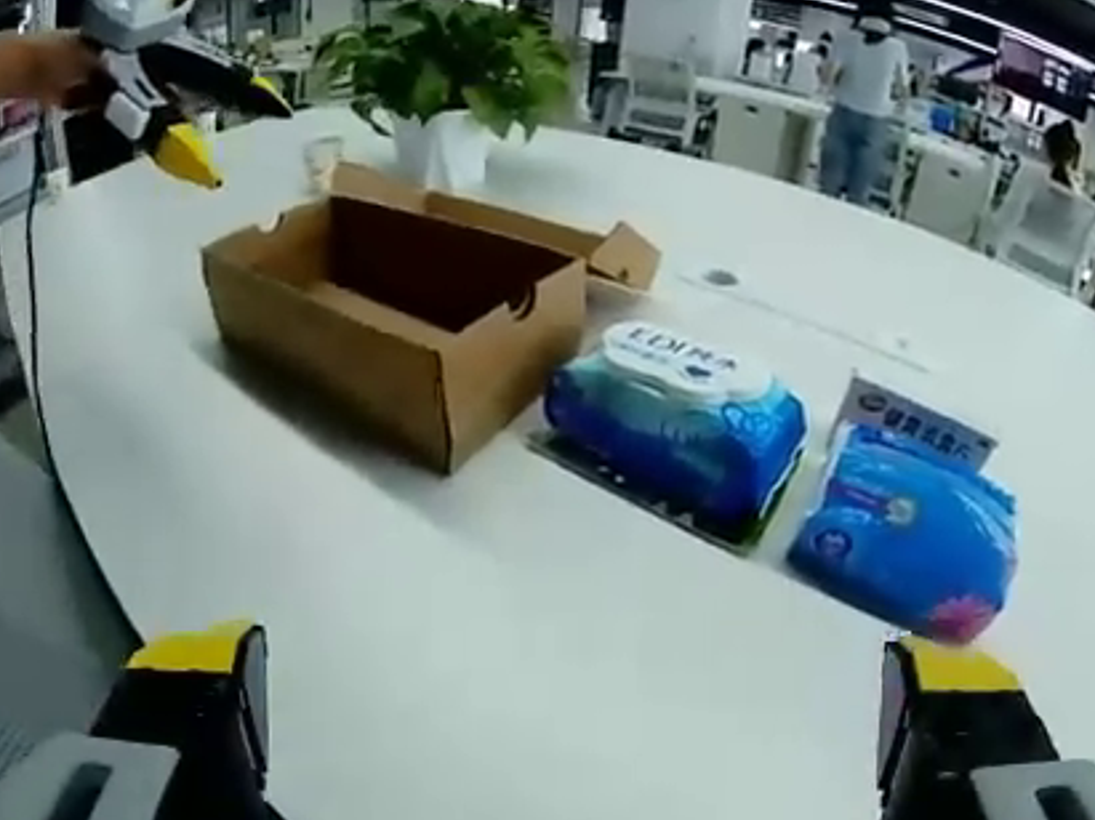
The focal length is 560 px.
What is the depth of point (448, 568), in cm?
27.8
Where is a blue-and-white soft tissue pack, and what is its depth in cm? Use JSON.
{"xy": [688, 419], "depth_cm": 30.5}
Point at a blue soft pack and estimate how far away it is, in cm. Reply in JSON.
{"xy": [907, 539], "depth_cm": 25.4}
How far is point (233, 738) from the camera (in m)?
0.065
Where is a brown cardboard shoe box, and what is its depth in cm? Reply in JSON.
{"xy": [427, 307], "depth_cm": 48.5}
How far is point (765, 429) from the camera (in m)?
0.301
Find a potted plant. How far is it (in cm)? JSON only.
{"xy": [456, 67], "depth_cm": 66.9}
